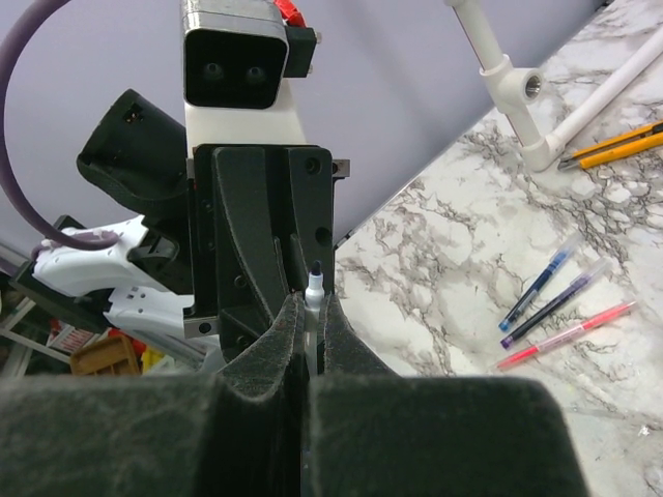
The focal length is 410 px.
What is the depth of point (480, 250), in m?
0.542
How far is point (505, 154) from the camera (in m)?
0.616
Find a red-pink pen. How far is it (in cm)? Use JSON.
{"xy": [613, 313], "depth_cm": 39.2}
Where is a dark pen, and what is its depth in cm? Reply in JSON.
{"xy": [599, 266], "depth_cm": 42.8}
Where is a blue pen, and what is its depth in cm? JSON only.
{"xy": [570, 245], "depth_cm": 46.2}
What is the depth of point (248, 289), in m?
0.189
